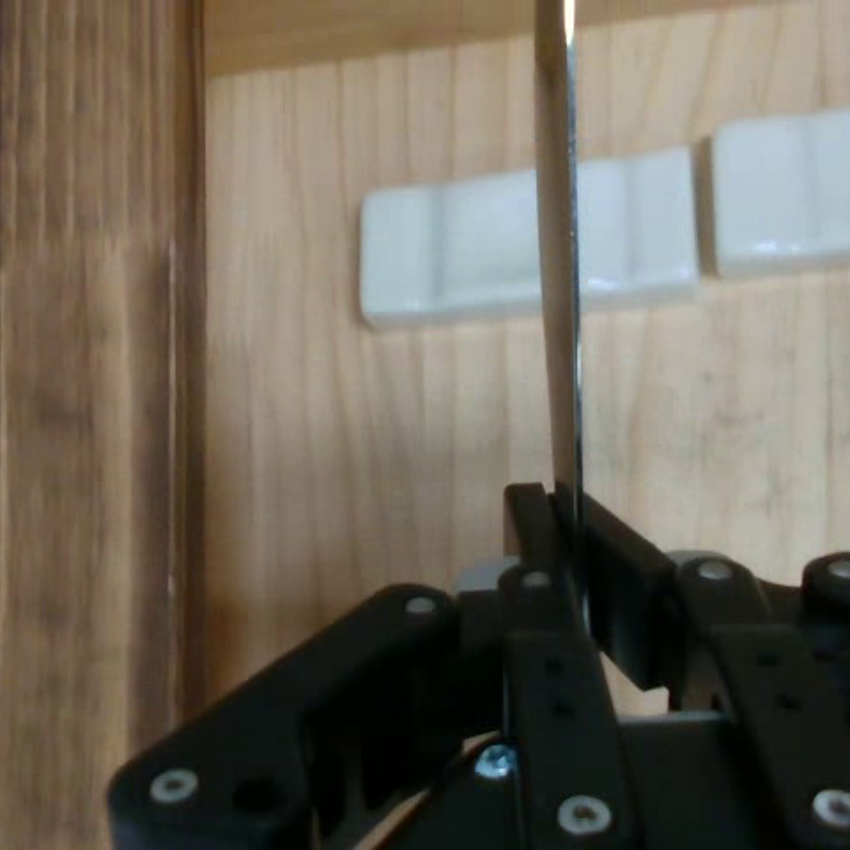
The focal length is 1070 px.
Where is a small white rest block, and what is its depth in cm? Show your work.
Position in the image: (817, 190)
Endpoints: (828, 111), (846, 261)
Apparent size = √((846 − 828)² + (261 − 111)²) = 151 px
Real size ≈ 4.2 cm
Depth = focal length × real size / apparent size = 1070 × 4.2 / 151 = 29.8 cm
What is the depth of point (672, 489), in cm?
33.2
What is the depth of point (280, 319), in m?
0.368
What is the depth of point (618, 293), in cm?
31.8
